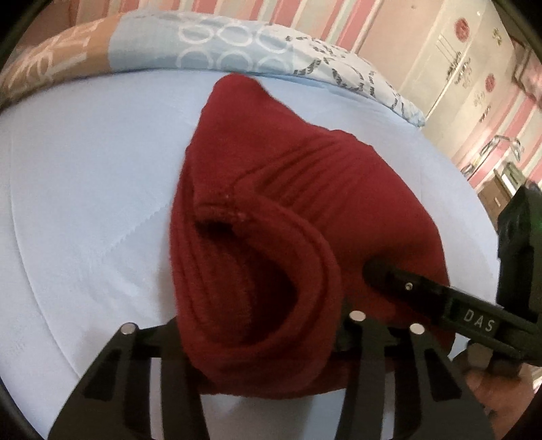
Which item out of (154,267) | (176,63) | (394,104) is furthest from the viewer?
(394,104)

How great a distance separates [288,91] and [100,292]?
19.64 inches

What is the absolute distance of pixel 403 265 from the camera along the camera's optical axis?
130 mm

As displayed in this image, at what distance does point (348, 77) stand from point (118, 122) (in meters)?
0.63

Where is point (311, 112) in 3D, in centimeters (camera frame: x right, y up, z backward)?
(7.8, 21.4, -36.2)

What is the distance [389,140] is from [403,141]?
0.370ft

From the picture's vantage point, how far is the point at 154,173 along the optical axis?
0.17 meters

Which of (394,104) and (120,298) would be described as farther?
(394,104)

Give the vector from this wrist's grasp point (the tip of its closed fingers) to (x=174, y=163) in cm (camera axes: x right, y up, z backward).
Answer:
(-9.4, 9.2, -5.2)

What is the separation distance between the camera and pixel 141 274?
0.12m

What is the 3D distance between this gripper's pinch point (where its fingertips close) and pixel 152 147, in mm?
181

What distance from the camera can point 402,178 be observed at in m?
0.32

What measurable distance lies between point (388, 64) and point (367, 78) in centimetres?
78.4

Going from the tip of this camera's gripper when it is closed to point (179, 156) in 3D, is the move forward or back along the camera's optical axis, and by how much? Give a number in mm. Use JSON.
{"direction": "forward", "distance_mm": 61}

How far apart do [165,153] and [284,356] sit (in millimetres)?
207

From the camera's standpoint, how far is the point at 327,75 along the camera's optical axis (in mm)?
486

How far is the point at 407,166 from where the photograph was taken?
1.215ft

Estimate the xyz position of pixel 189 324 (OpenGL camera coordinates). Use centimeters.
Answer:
(-3.0, -3.8, -6.7)

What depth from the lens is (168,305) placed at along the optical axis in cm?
11.2

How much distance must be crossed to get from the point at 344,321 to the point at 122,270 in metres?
0.14

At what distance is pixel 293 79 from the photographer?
0.48 metres

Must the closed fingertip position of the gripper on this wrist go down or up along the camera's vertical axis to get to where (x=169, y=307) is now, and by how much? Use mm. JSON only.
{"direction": "down", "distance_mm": 18}

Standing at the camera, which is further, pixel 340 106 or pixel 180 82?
pixel 340 106

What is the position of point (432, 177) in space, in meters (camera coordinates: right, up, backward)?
(0.403, 0.112, -0.402)

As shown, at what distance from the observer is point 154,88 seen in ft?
0.93

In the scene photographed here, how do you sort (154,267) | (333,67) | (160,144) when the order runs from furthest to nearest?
(333,67), (160,144), (154,267)

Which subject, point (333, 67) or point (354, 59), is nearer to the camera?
point (333, 67)
